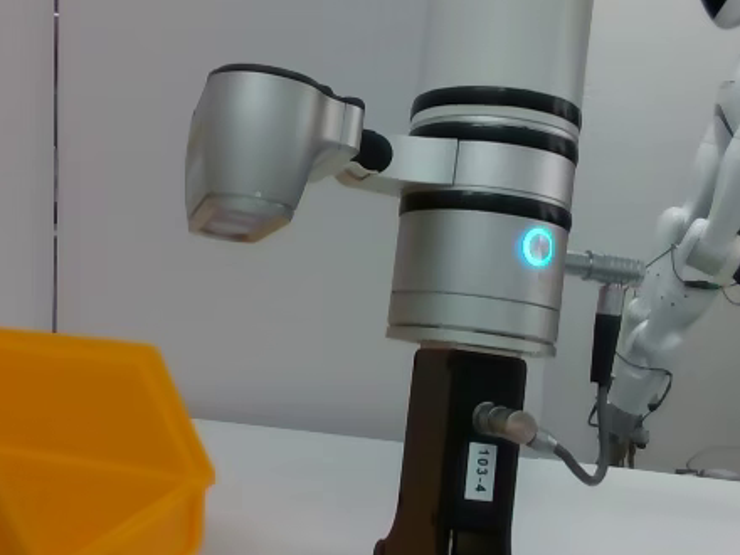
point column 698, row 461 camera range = 2.28 m.
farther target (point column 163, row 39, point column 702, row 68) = Point column 702, row 68.
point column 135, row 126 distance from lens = 0.81 m.
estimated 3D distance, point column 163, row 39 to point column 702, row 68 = 1.66 m.
